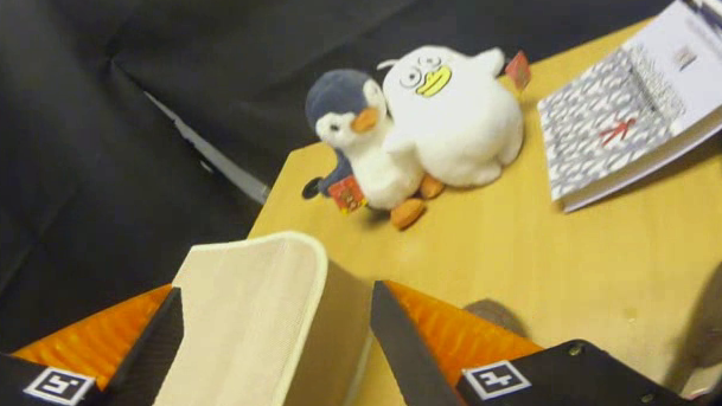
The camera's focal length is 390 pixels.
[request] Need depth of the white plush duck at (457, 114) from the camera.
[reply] Approx. 43.2 cm
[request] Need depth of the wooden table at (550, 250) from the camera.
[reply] Approx. 38.2 cm
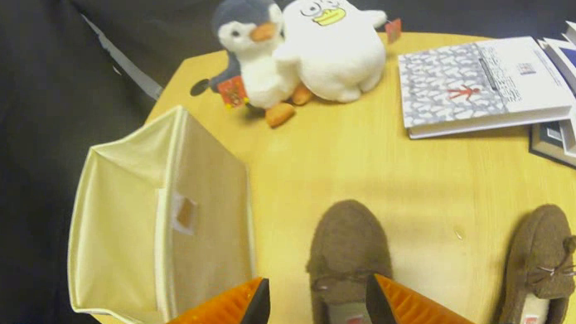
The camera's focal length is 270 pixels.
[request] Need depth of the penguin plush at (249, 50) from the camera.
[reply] Approx. 35.5 cm
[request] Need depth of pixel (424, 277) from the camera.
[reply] Approx. 26.4 cm
